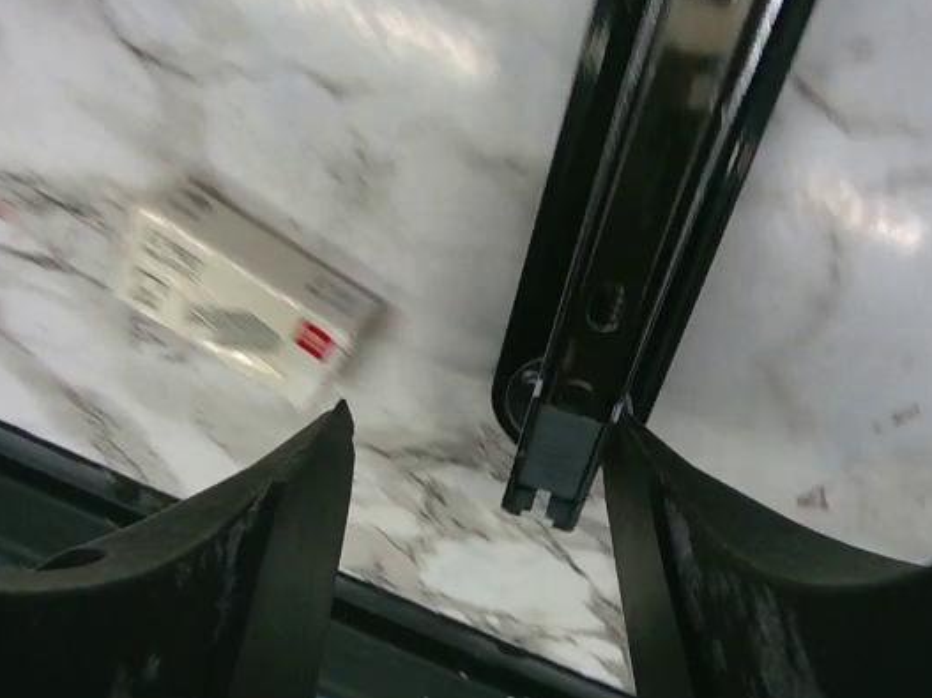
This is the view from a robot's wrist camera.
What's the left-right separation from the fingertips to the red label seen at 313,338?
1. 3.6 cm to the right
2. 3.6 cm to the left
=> 2
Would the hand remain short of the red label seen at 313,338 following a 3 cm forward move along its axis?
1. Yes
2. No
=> 2
